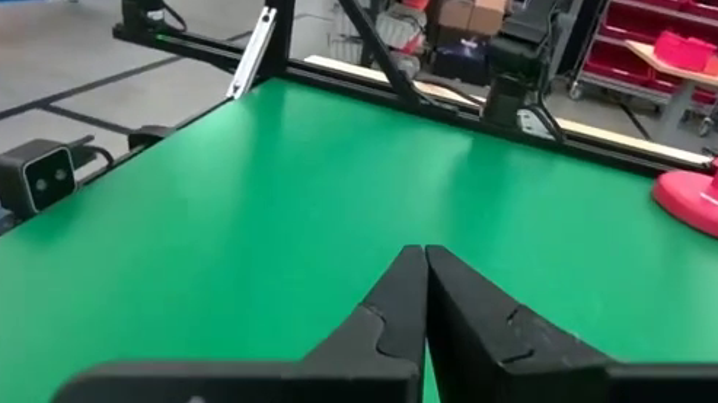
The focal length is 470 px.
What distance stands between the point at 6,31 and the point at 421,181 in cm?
357.9

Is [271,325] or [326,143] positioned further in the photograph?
[326,143]

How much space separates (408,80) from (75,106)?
221.8cm

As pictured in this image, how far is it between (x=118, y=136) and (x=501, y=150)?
199.2cm

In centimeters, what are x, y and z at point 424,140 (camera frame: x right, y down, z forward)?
(8.8, -8.2, 62.9)

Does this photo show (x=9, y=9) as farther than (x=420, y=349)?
Yes

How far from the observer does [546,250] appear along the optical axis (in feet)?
1.49

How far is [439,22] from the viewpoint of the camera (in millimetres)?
3653

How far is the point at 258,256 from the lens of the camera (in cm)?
37.3

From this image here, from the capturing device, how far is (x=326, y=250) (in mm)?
395

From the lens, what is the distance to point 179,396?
0.04m

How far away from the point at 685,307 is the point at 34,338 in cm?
49.9

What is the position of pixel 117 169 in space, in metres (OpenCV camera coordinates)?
(-0.222, -0.030, 0.441)

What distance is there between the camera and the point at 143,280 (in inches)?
13.07

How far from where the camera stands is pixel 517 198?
1.759 feet

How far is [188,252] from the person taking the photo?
0.36m

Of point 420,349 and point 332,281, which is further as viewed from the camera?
point 332,281

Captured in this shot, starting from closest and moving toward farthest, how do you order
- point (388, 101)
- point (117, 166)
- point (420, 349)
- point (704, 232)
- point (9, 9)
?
point (420, 349) → point (117, 166) → point (704, 232) → point (388, 101) → point (9, 9)

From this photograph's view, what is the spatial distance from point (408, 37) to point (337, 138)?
2262 millimetres

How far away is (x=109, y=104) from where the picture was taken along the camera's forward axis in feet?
7.95

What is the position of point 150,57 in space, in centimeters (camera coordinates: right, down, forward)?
(-136.1, -94.5, 310.5)

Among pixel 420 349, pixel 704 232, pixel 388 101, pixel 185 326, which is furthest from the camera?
pixel 388 101

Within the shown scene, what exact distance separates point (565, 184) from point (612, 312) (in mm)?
239
